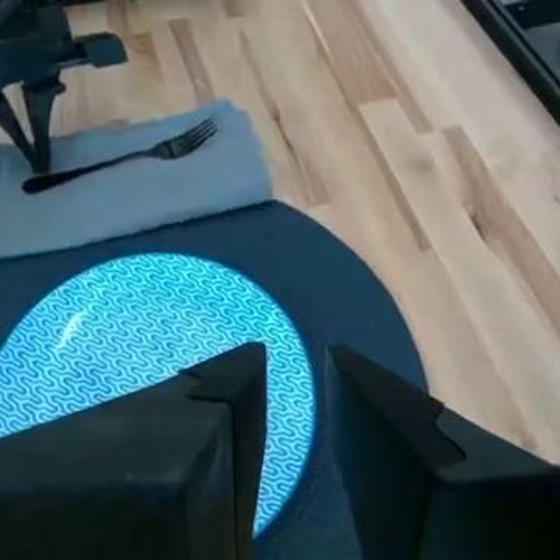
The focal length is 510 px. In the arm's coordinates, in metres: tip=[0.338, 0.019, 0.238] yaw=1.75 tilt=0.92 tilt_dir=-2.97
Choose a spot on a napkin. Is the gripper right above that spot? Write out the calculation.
Napkin: pixel (123, 185)
Going straight down, the gripper lands at: (267, 519)
Error right in the picture ≈ -0.120 m
Error up in the picture ≈ 0.259 m
Picture right, in the arm's axes = (cos(yaw), sin(yaw)) = (cos(1.75), sin(1.75)) = (-0.178, 0.984)
Picture up, in the arm's axes = (-sin(yaw), cos(yaw)) = (-0.984, -0.178)
Move = error right × picture right + error up × picture up = -0.120 × (-0.178, 0.984) + 0.259 × (-0.984, -0.178) = (-0.233, -0.164) m
Goal = tip + move = (0.338, 0.019) + (-0.233, -0.164) = (0.105, -0.145) m
Length of the move = √((-0.233)² + (-0.164)²) = 0.285 m
Lined up (within 0.02 m)? 0.285 ≥ 0.02, so no
